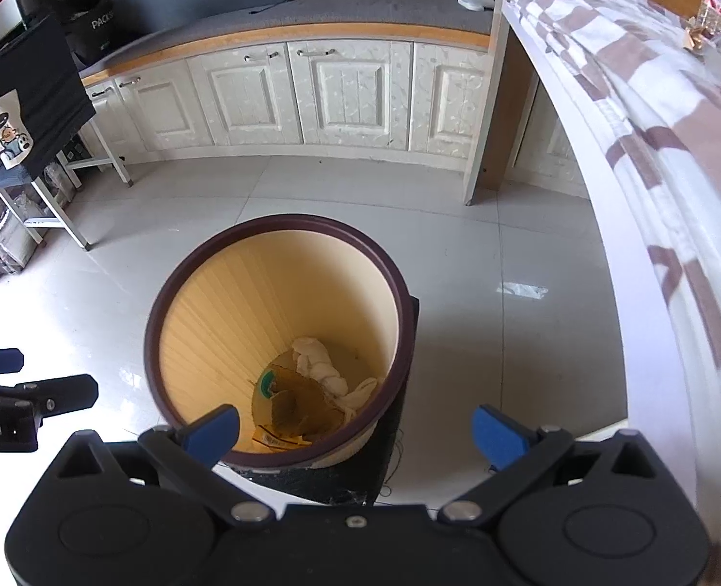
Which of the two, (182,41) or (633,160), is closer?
(633,160)

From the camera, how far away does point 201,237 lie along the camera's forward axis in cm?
103.4

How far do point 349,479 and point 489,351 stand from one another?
0.491 metres

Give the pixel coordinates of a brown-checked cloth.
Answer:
(643,79)

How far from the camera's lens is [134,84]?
937 millimetres

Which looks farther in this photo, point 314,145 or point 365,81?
point 314,145

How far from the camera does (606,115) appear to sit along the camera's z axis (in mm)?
132

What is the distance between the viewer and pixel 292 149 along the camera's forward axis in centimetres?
118.0

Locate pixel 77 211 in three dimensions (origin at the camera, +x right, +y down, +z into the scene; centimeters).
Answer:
(-122.8, -38.4, 119.1)

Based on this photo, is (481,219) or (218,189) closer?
(481,219)

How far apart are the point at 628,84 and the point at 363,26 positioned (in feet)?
2.828

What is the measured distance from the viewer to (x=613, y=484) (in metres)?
0.052

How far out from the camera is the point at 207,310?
380mm

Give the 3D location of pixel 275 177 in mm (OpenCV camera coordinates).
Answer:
(-285, -393, 1156)

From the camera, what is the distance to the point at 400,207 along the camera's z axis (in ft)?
3.452

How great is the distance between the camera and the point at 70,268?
1.023 metres

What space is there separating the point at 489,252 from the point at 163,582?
1.018 metres

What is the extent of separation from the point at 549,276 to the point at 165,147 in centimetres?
144.1
